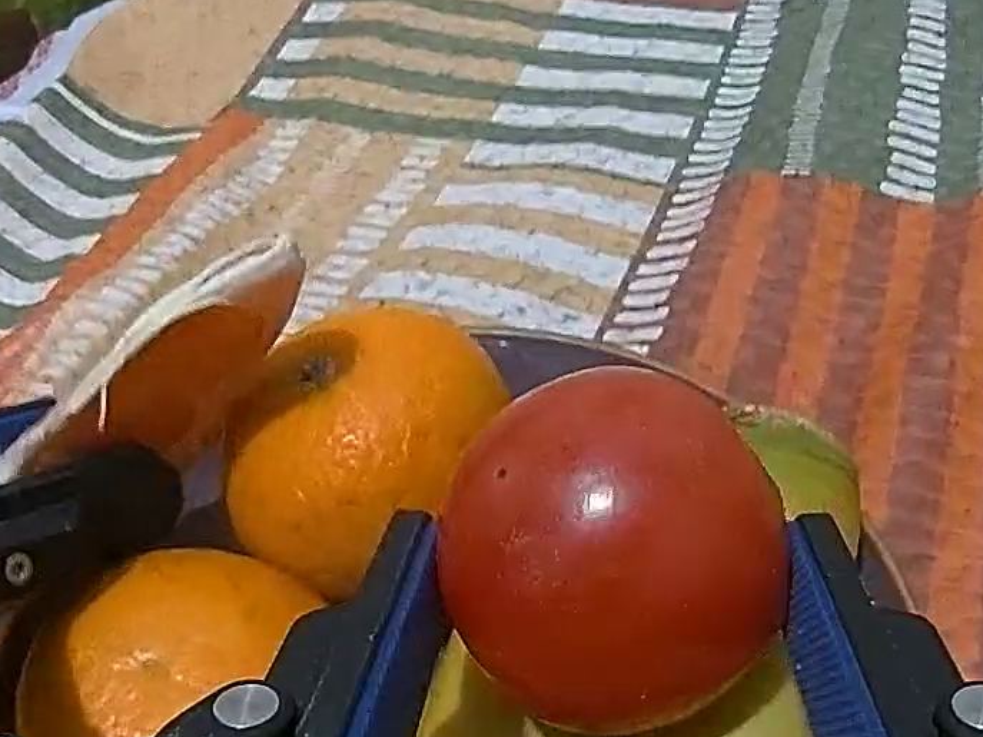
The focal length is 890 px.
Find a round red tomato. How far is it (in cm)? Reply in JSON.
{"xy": [610, 523], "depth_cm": 10.5}
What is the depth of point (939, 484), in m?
0.188
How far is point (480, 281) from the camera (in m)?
0.260
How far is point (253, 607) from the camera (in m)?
0.131
